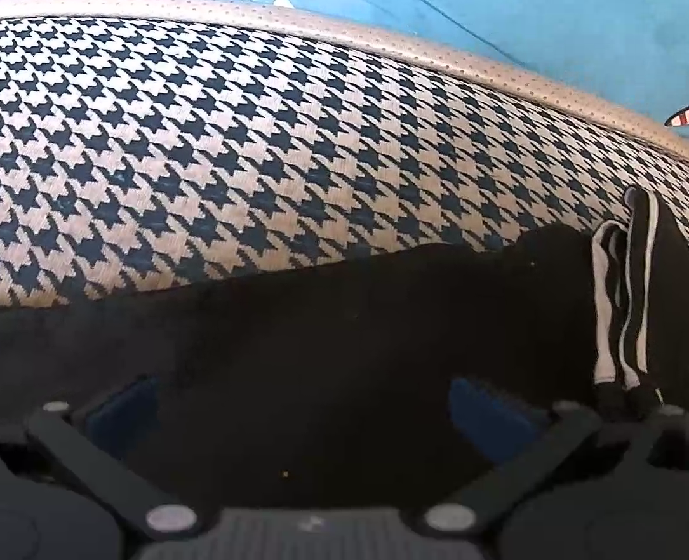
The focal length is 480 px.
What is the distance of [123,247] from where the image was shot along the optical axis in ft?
0.656

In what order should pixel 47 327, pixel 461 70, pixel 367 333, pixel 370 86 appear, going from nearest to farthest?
pixel 47 327 < pixel 367 333 < pixel 370 86 < pixel 461 70

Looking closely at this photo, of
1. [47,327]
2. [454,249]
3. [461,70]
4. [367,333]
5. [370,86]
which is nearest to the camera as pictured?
[47,327]

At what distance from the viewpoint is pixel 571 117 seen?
0.368 meters

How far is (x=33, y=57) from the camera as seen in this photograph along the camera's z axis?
25.6cm

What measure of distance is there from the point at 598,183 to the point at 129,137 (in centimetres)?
31.8

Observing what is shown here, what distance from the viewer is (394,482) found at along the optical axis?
0.168 meters

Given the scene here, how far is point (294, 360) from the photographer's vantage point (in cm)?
18.4

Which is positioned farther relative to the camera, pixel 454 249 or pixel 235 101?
pixel 235 101

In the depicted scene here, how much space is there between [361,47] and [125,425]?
0.324 meters

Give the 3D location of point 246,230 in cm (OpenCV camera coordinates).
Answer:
(-4.6, -2.4, 22.0)

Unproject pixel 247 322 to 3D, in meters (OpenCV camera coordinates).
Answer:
(-0.038, 0.017, 0.186)

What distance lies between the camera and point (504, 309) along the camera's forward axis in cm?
21.0

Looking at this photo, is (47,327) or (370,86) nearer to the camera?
(47,327)

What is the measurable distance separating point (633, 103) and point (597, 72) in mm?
57

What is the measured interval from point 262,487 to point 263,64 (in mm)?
260

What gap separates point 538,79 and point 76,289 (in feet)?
1.281

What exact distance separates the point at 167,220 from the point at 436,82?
0.230 metres

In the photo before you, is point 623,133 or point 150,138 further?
point 623,133

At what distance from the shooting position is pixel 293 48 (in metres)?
0.314

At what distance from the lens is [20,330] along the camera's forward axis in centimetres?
15.0

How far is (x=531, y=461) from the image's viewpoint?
73mm

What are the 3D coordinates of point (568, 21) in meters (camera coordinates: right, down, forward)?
(0.205, -0.228, 0.343)
